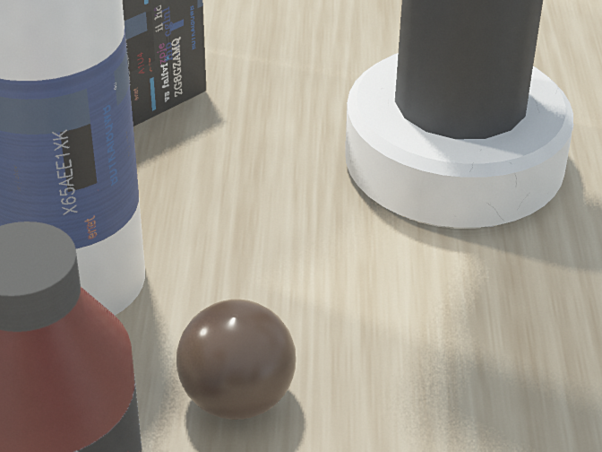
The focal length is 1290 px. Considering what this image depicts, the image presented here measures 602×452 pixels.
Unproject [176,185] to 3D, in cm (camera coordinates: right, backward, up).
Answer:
(-5.5, -57.4, 1.8)

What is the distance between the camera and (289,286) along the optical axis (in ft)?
1.72

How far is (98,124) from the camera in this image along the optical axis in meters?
0.45

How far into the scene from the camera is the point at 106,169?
0.47 meters

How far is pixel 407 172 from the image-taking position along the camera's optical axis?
21.20 inches

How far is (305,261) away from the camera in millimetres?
536

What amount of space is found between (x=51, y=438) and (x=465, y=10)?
24.6cm

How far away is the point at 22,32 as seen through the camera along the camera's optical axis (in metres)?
0.42

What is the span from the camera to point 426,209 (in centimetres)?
54.5

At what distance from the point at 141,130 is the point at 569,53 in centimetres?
22.4

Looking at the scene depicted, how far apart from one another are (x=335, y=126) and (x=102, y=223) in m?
0.17

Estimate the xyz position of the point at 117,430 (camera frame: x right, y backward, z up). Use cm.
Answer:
(-5.2, -37.1, -5.8)

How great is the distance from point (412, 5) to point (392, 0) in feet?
0.60

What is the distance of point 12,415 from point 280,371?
0.401 feet

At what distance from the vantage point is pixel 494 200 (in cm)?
54.0

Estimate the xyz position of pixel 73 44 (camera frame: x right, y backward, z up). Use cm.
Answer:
(-7.5, -42.7, 6.0)

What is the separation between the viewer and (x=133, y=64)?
587mm
